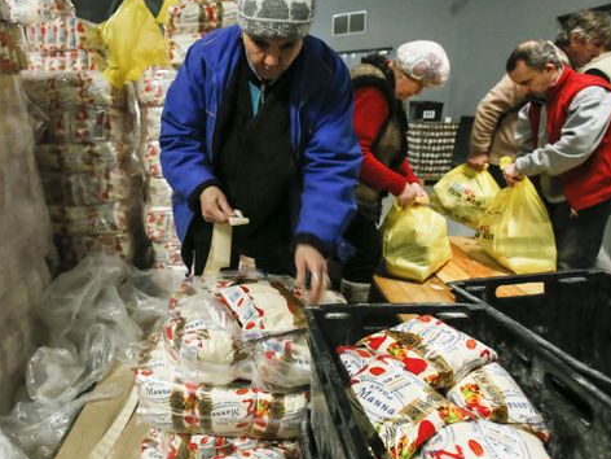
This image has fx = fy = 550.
Prompt: What would you say the width of the yellow bag with red print at (519, 231) is? No need to be exact.
Response: 0.3 m.

Prompt: Distance of the man in blue jacket at (263, 130) relative to the yellow bag with red print at (519, 231)? No need to be exact.
Response: 1.3 m.

Prompt: Between the yellow bag with red print at (519, 231) and the man in blue jacket at (263, 130), which is further from where the shot was taken?
Response: The yellow bag with red print.

